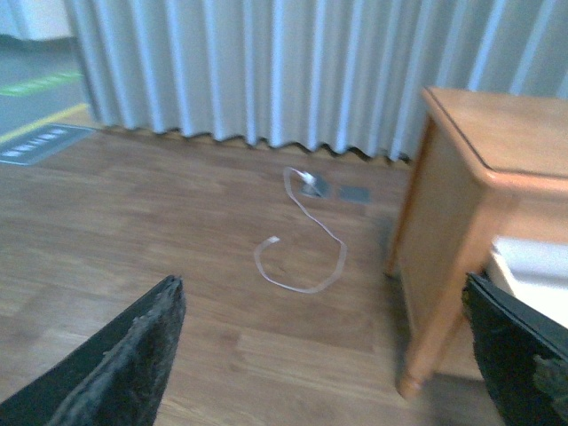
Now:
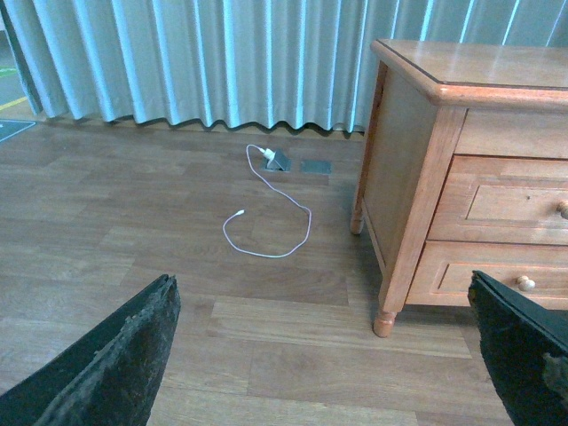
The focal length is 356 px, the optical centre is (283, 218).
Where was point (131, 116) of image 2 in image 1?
[179, 129]
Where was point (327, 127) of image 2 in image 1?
[369, 152]
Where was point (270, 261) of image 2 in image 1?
[299, 295]
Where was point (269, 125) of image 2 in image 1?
[310, 146]
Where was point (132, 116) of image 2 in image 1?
[180, 129]
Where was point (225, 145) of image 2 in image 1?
[265, 164]
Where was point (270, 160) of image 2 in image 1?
[307, 183]
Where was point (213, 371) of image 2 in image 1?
[233, 409]
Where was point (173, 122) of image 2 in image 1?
[218, 137]
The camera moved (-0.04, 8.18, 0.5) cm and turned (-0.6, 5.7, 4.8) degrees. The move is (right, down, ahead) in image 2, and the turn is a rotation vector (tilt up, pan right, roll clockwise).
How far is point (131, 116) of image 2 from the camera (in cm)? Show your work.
Same point in image 1: (179, 129)
Lens distortion: small
Corrected for the turn = (179, 129) rotated by (0.6, -5.7, -4.8) degrees = (131, 133)
Shift in y = 133 - 116 = 17 px
Pixels from centre = 133 - 218 = -85 px
Depth = (focal length * move down - pixels from centre * move ahead) / shift = (356 * 8.18 - (-85) * 0.5) / 17 = (2912.08 - (-42.5)) / 17 = 2954.58 / 17 = 173.8 cm
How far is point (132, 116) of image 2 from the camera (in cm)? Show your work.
Same point in image 1: (180, 129)
Lens distortion: small
Corrected for the turn = (180, 129) rotated by (0.6, -5.7, -4.8) degrees = (132, 133)
Shift in y = 133 - 116 = 17 px
Pixels from centre = 133 - 218 = -85 px
Depth = (focal length * move down - pixels from centre * move ahead) / shift = (356 * 8.18 - (-85) * 0.5) / 17 = (2912.08 - (-42.5)) / 17 = 2954.58 / 17 = 173.8 cm
